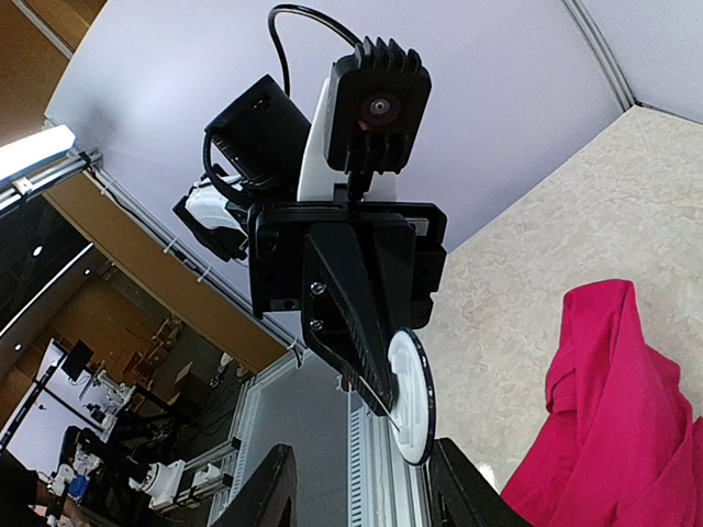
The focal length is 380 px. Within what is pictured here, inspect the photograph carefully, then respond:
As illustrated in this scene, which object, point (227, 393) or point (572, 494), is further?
point (227, 393)

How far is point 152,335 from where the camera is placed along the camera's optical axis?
14.473 ft

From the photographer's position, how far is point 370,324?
0.136m

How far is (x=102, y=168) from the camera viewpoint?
0.705 m

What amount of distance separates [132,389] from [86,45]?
2.892 metres

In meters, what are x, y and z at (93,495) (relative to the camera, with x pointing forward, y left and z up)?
(2.170, 2.166, -1.928)

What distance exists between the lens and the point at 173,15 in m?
0.560

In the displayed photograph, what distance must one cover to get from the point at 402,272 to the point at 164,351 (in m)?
5.086

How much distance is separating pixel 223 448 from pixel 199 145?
2.386 ft

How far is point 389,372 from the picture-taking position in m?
0.126

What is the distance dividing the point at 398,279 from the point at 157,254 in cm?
179.2

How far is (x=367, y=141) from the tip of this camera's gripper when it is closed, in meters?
0.110

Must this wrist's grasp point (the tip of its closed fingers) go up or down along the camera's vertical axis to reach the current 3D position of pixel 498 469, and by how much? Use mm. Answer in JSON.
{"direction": "down", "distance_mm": 194}

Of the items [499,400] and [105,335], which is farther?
[105,335]

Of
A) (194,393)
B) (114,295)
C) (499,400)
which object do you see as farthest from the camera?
(114,295)

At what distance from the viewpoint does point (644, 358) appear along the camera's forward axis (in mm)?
262

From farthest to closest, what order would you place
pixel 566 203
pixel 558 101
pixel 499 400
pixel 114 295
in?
pixel 114 295, pixel 558 101, pixel 566 203, pixel 499 400

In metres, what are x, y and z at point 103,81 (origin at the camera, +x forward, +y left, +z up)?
(0.611, 0.536, 0.390)

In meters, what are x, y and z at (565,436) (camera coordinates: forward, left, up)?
(0.343, -0.236, -0.193)

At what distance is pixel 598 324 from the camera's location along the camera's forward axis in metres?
0.327

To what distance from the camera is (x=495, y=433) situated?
16.59 inches

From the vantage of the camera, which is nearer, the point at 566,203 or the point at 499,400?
the point at 499,400

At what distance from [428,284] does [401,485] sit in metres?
0.393

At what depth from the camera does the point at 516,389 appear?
445mm

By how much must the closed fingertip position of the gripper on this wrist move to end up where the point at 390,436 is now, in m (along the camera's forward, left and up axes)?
(0.454, -0.056, -0.220)

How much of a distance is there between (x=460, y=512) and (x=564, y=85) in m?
0.846

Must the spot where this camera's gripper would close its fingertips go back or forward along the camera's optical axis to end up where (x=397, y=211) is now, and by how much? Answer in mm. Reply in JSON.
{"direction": "forward", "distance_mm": 94}
